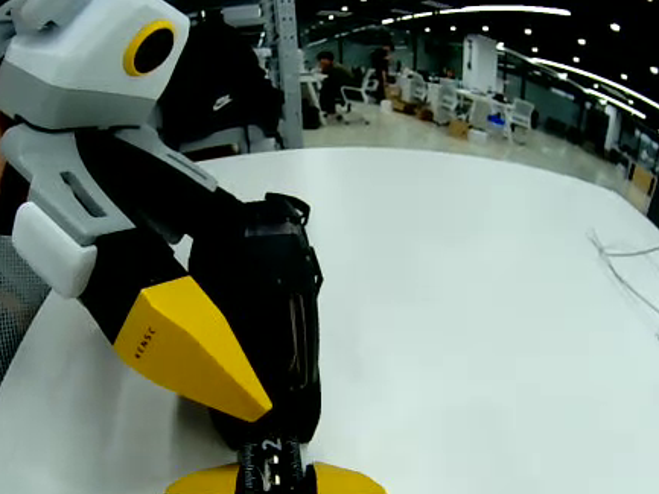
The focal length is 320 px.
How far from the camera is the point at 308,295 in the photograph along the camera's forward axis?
100mm

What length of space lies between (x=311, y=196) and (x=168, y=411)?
25.2 centimetres

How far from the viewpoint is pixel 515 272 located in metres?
0.244

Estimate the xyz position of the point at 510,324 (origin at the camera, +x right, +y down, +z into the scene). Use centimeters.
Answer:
(12.7, 4.6, 19.2)

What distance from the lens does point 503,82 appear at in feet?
13.155

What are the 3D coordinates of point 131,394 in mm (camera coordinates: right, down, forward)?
(-101, 74, 130)

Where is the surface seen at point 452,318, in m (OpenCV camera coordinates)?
(0.080, 0.043, 0.193)

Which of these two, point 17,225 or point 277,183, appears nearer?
point 17,225

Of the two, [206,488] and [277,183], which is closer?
[206,488]

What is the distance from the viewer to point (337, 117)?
11.241ft

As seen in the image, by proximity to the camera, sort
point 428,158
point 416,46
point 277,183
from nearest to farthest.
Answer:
point 277,183 → point 428,158 → point 416,46

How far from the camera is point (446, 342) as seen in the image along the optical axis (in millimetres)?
176

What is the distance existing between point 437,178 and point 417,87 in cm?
403.5

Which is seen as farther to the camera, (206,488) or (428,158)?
(428,158)

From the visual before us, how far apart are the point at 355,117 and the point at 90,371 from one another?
388.5cm

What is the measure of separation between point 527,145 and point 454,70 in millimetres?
1686

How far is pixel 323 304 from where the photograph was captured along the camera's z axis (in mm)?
198

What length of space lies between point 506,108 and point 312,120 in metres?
2.340

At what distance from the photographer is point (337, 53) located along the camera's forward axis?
4.310 m

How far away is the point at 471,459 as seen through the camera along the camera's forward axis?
4.52 inches

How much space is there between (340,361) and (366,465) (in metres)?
0.059

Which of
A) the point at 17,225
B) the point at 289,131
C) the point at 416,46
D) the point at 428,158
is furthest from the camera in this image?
the point at 416,46

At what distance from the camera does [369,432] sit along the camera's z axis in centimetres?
12.7
